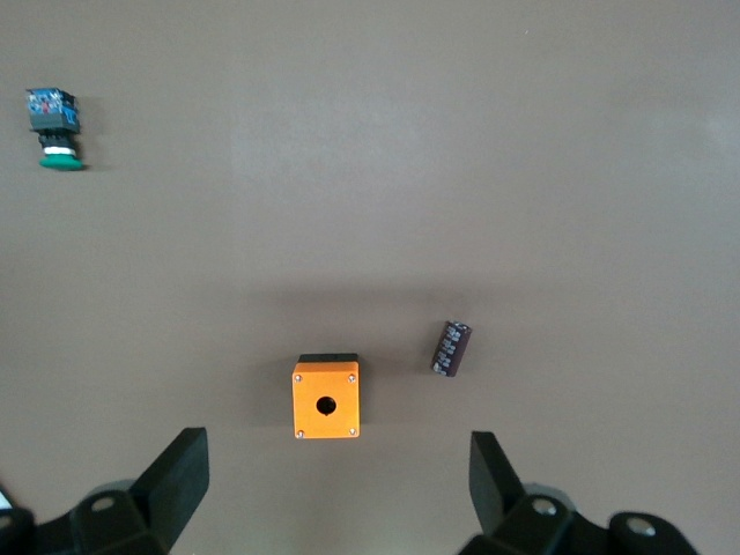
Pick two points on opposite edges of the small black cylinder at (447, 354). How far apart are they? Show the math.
Actual span ≈ 6.4 cm
Opposite edges: (441, 373), (460, 322)
Span in the image = √((460 − 441)² + (373 − 322)²) = 54 px
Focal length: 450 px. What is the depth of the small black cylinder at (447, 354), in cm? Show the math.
Depth = focal length × actual span / span in the image = 450 × 6.4 / 54 = 53.3 cm
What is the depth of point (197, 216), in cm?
51.2
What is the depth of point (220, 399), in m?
0.552
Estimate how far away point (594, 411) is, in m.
0.576
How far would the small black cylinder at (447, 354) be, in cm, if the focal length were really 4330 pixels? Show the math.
Depth = focal length × actual span / span in the image = 4330 × 6.4 / 54 = 513.2 cm
